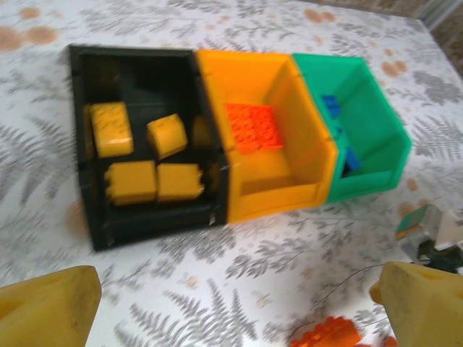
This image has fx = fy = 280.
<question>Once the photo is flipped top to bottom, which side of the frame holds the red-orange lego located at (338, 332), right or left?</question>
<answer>right</answer>
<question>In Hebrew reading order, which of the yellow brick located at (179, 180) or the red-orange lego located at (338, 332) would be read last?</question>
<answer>the yellow brick</answer>
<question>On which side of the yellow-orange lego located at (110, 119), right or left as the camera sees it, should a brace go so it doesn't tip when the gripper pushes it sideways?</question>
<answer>left</answer>
